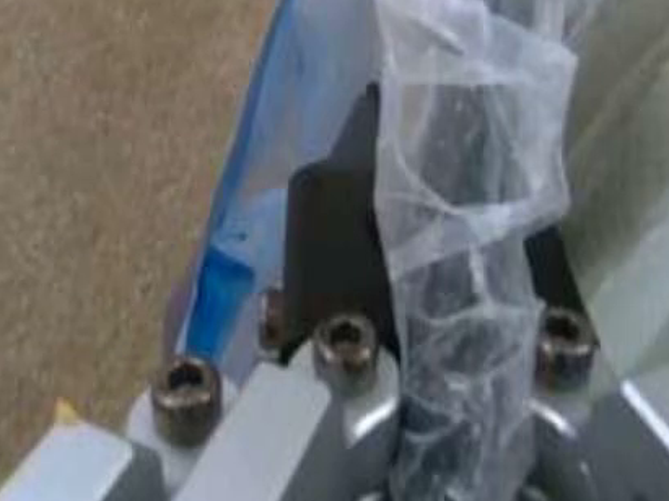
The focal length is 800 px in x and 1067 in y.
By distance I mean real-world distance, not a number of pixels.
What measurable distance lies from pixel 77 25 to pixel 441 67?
0.333 metres

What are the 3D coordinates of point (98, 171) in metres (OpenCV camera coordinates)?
(-0.113, -0.029, 0.379)

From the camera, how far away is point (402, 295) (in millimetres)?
105

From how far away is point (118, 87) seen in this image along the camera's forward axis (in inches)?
15.41

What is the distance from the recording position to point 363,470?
0.095m

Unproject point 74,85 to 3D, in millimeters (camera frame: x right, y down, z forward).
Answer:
(-129, -62, 388)

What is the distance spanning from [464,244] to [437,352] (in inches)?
0.43

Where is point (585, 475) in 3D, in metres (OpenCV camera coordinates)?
(0.029, 0.019, 0.094)

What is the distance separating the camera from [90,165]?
14.93 inches

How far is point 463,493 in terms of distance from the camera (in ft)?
0.326

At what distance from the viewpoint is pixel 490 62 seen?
0.338 ft

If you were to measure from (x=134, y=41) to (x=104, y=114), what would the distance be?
3.4 cm

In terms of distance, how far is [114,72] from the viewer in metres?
0.393

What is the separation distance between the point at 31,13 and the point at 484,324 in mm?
353

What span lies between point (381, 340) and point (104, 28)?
333 millimetres

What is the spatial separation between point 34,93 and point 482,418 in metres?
0.336

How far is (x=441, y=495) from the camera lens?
100mm

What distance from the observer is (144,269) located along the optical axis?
37.1 cm
